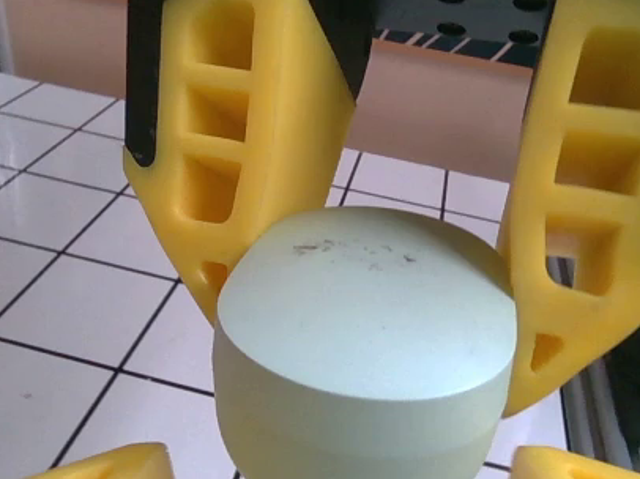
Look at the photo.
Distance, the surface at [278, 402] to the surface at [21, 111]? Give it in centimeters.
73 cm
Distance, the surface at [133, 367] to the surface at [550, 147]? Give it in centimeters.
38 cm
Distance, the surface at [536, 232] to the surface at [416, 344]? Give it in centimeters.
3 cm
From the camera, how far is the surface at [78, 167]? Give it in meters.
0.61 m
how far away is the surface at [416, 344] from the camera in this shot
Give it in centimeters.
7 cm
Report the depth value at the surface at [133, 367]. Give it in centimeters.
41 cm
